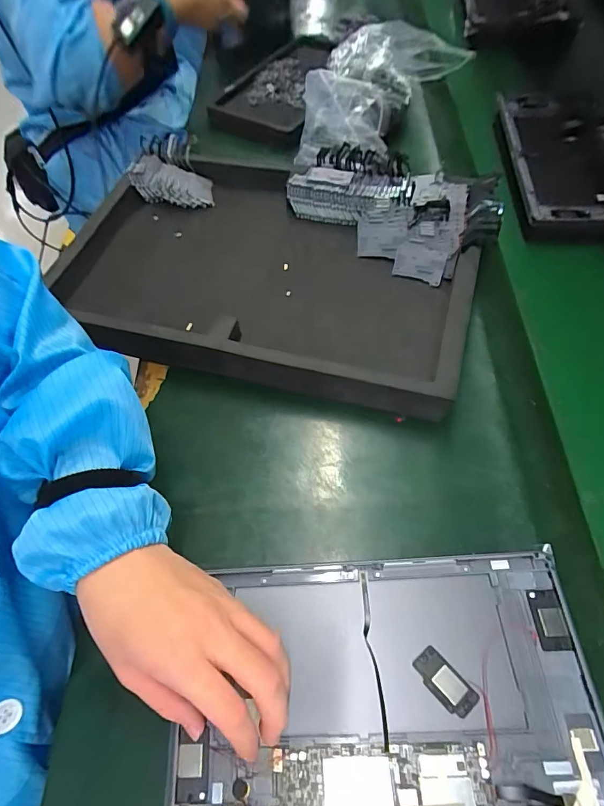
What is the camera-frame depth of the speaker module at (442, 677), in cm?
25.7
